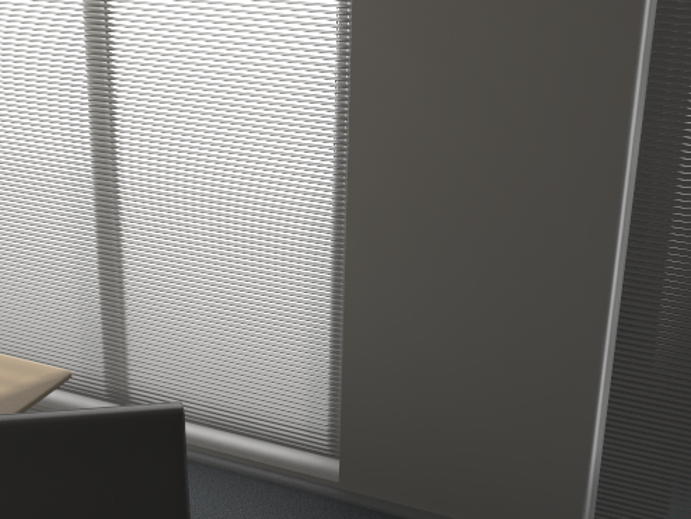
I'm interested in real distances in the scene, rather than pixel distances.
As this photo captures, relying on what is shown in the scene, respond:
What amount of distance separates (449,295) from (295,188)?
601 mm

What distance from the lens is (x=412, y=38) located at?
3585mm

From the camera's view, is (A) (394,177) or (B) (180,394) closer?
(A) (394,177)

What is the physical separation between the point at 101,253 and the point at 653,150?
75.4 inches

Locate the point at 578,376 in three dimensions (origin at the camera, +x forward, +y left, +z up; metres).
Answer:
(3.77, -0.68, -0.35)

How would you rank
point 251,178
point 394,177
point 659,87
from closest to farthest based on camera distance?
point 659,87, point 394,177, point 251,178

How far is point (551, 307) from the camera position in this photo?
12.2 ft

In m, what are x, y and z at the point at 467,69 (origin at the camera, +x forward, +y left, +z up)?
(3.56, -0.34, 0.53)

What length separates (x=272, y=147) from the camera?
12.9 feet

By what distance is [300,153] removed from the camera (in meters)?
3.94

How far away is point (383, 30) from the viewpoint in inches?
142

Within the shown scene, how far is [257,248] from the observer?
4.10m

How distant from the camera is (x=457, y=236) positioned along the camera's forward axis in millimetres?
3751

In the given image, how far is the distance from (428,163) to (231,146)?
0.68 m

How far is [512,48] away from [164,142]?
123cm

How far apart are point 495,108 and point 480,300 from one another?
23.4 inches

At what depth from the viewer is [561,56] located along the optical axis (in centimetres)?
345

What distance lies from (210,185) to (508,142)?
3.37ft

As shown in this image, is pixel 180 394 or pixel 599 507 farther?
pixel 180 394

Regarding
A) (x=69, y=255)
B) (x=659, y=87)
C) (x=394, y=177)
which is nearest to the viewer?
(x=659, y=87)

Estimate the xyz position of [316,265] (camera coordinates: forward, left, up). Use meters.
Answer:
(4.04, 0.10, -0.02)

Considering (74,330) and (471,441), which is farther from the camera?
(74,330)

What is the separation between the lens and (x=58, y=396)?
4.71 meters
